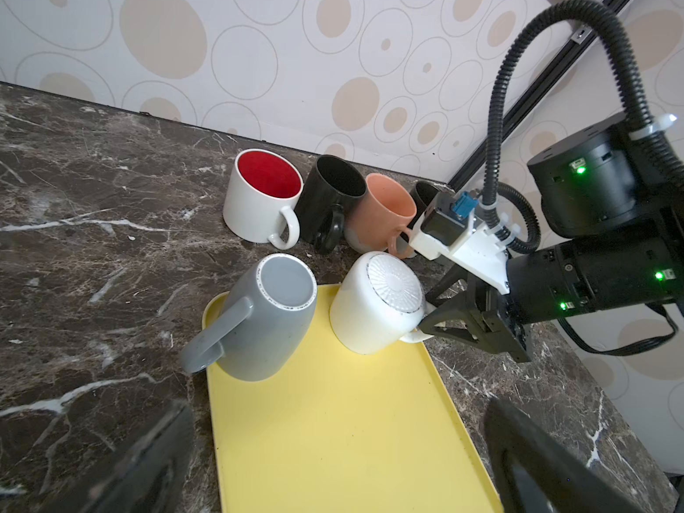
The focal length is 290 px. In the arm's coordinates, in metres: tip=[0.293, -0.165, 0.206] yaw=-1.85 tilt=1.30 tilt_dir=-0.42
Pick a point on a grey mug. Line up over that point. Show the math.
Grey mug: at (269, 315)
Going straight down, the gripper lands at: (218, 509)
Offset right in the image ≈ -0.008 m (measured parallel to the ground, though from here the point appears right of the landing spot)
Offset up in the image ≈ 0.097 m
Image right, in the arm's axes = (cos(yaw), sin(yaw)) = (cos(-1.85), sin(-1.85)) = (-0.276, -0.961)
Image up, in the arm's axes = (-sin(yaw), cos(yaw)) = (0.961, -0.276)
Move = offset right × image right + offset up × image up = -0.008 × (-0.276, -0.961) + 0.097 × (0.961, -0.276) = (0.095, -0.019) m
New position = tip + move = (0.293, -0.165) + (0.095, -0.019) = (0.388, -0.184) m
Distance to move = √(0.095² + (-0.019)²) = 0.097 m
Lined up to begin with (within 0.02 m)? 0.097 ≥ 0.02, so no
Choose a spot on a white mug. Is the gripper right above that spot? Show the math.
White mug: at (378, 301)
Going straight down, the gripper lands at: (218, 509)
Offset right in the image ≈ 0.100 m
Offset up in the image ≈ 0.149 m
Image right, in the arm's axes = (cos(yaw), sin(yaw)) = (cos(-1.85), sin(-1.85)) = (-0.276, -0.961)
Image up, in the arm's axes = (-sin(yaw), cos(yaw)) = (0.961, -0.276)
Move = offset right × image right + offset up × image up = 0.100 × (-0.276, -0.961) + 0.149 × (0.961, -0.276) = (0.116, -0.137) m
New position = tip + move = (0.293, -0.165) + (0.116, -0.137) = (0.409, -0.302) m
Distance to move = √(0.116² + (-0.137)²) = 0.180 m
Lined up (within 0.02 m)? 0.180 ≥ 0.02, so no
